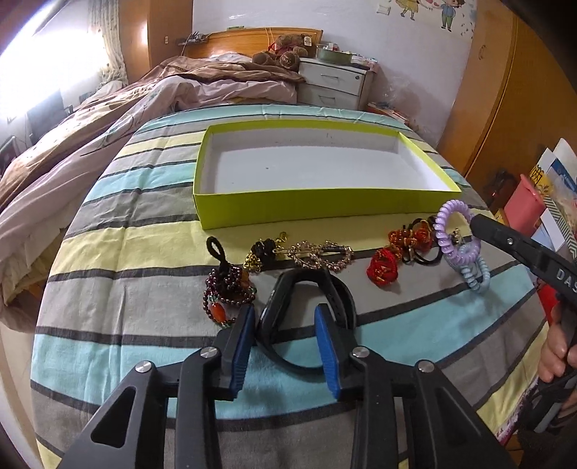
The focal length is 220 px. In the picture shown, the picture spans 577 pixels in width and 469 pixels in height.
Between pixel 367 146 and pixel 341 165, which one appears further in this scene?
pixel 367 146

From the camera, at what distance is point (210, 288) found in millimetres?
125

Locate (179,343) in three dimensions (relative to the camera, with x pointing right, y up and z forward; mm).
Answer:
(-63, -54, 113)

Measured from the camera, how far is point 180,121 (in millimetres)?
313

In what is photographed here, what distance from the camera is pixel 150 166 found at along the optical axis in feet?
0.721

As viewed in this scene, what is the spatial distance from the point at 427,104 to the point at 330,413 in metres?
1.797

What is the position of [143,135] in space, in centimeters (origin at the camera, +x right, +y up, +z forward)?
(-24.8, 20.3, 28.7)

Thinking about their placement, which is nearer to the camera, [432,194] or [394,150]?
[432,194]

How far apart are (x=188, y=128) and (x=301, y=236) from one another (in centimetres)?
28.1

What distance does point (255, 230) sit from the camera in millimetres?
171

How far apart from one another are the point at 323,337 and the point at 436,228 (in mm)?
110

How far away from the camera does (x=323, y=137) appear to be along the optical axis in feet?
0.880

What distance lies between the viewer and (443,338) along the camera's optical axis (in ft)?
0.405

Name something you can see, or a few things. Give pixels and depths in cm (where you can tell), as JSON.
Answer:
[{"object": "dark bead bracelet", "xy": [227, 289]}, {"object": "black bracelet", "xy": [307, 292]}, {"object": "gold hair clip", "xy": [321, 254], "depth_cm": 16.3}, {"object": "rumpled duvet", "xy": [108, 119]}, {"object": "empty lime-green box", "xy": [325, 206], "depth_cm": 17.1}]

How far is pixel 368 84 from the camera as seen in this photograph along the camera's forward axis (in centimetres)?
100.7

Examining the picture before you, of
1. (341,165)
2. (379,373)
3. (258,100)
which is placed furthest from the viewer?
(258,100)

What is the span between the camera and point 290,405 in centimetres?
9.8

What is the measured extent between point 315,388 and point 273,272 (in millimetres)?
80
